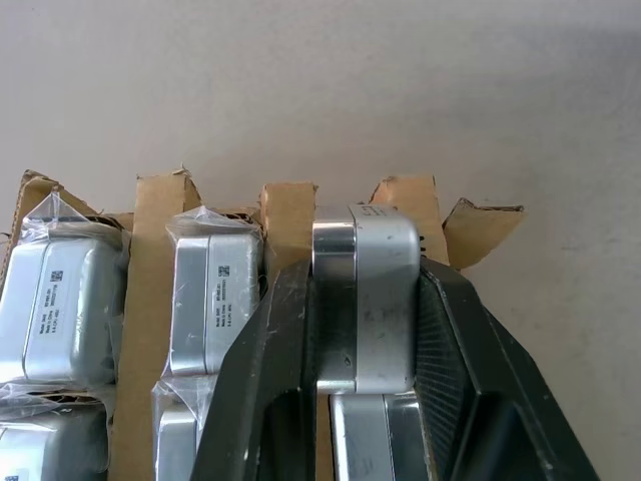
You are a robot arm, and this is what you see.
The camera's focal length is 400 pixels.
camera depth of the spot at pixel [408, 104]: 20.6 centimeters
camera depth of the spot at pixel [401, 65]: 21.5 centimeters
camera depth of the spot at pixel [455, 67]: 21.8 centimeters
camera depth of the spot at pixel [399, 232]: 8.4 centimeters
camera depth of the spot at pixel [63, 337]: 10.9 centimeters
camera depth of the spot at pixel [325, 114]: 19.8 centimeters
